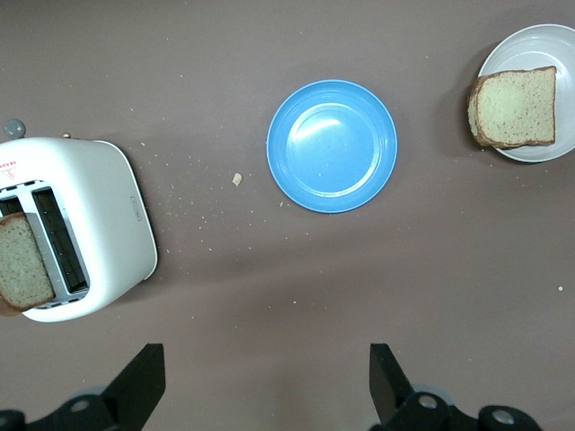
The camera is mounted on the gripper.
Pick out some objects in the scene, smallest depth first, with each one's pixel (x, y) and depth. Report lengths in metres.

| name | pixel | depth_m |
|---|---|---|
| bread slice | [25, 285] | 0.384 |
| white toaster | [81, 200] | 0.404 |
| bread slice | [507, 109] | 0.506 |
| white plate | [541, 45] | 0.523 |
| blue plate | [331, 145] | 0.539 |

